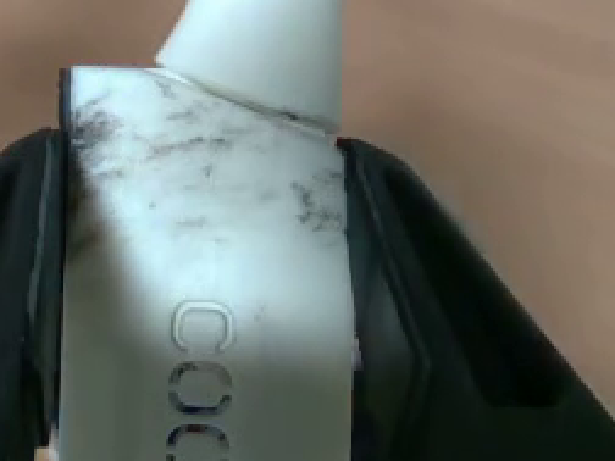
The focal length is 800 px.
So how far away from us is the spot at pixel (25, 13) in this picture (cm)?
Its depth is about 64.6cm.
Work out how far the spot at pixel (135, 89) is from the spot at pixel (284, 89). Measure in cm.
I'd say 2.8cm.
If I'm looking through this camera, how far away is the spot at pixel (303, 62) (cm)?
15.0cm, roughly.
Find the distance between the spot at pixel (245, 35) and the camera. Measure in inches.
5.8in or so.
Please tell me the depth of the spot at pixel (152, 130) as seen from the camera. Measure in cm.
Around 14.0cm.
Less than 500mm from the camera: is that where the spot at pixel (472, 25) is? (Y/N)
N.
